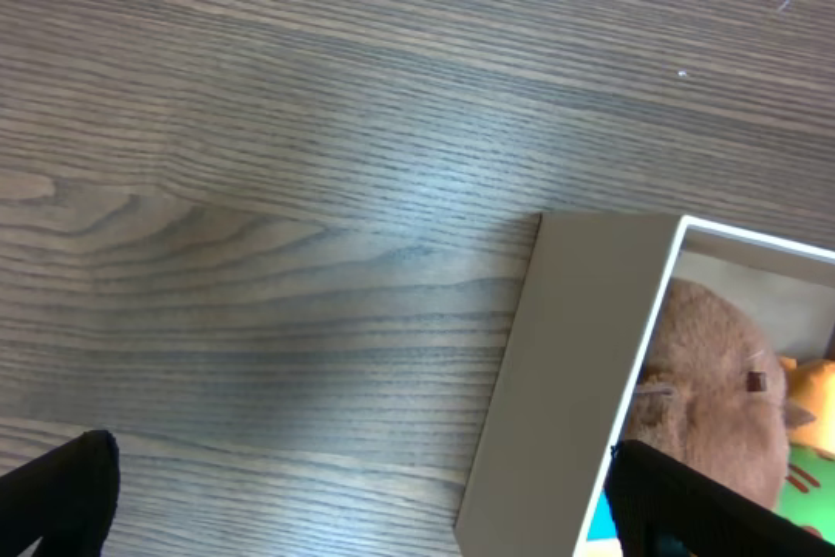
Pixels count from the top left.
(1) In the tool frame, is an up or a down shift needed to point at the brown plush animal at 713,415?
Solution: Down
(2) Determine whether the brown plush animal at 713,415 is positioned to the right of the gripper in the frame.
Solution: Yes
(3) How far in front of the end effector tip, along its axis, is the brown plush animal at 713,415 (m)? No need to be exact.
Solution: ~0.06 m
